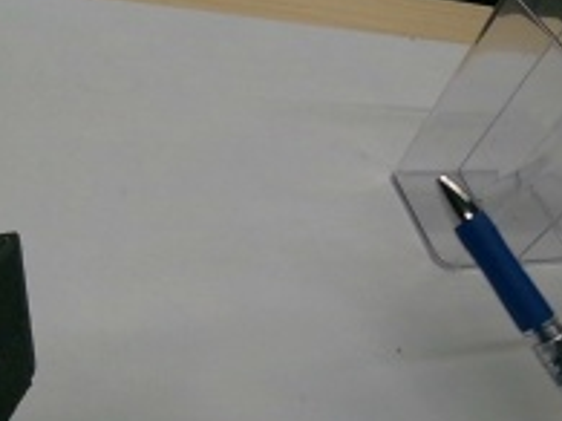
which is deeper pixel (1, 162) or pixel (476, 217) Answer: Pixel (1, 162) sits farther back.
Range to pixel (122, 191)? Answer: Pixel (122, 191) sits about 24.6 centimetres away.
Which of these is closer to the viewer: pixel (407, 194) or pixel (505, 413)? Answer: Pixel (505, 413).
